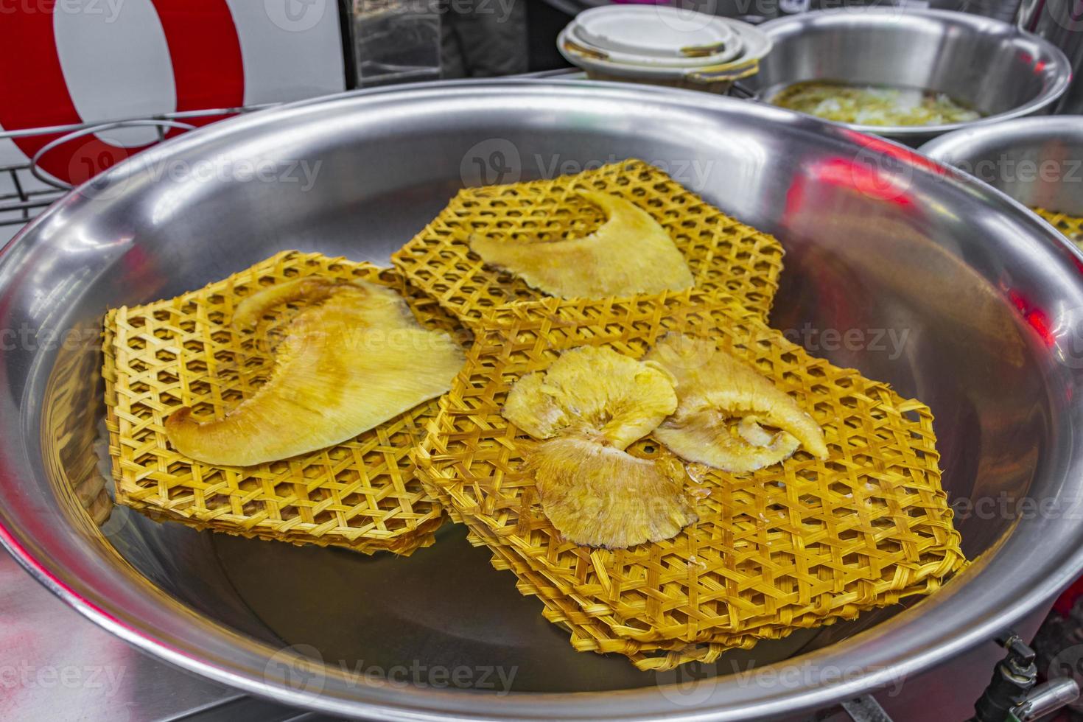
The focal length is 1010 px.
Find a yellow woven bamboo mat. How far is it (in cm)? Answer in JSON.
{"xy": [742, 519], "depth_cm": 42.8}
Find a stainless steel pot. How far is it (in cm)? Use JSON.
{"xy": [917, 60], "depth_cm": 91.8}
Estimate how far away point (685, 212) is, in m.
0.584
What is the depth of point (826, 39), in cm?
90.6
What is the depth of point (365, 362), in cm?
48.7
